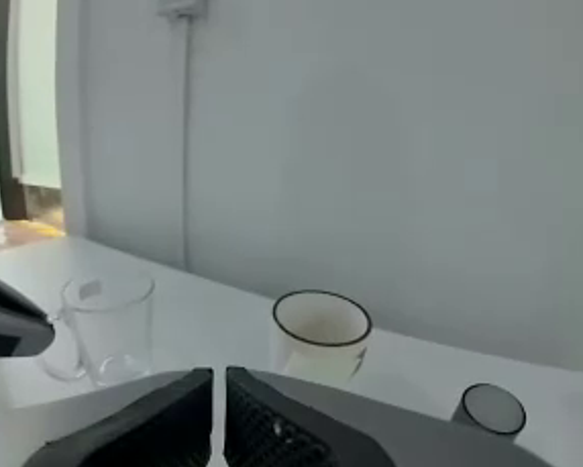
Estimate the distance from the camera to pixel (418, 100). Roughly is fine.

43 centimeters

Estimate the distance from the camera to pixel (117, 102). Roughly is fine.

54 centimeters

Estimate the distance from the camera to pixel (255, 123). Roughly is fine.

50 centimeters

Estimate the distance from the camera to pixel (125, 423). Roughly is fine.

6 centimeters

Estimate the distance from the camera to pixel (259, 337). Roughly is fine.

36 centimeters

